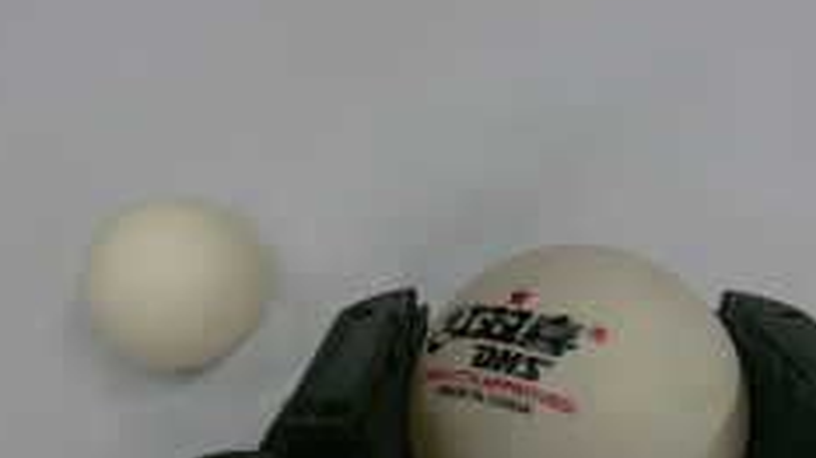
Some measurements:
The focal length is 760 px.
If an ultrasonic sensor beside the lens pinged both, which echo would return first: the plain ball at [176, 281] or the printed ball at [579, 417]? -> the printed ball
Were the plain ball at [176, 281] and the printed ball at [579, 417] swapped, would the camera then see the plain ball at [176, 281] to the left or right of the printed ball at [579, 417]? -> right
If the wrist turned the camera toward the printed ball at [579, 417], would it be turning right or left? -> right
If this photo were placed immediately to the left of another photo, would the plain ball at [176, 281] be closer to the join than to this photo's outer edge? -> no
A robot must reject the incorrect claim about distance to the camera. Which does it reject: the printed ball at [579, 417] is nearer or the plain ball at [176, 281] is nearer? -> the plain ball is nearer
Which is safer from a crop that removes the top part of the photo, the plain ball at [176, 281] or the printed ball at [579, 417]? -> the printed ball
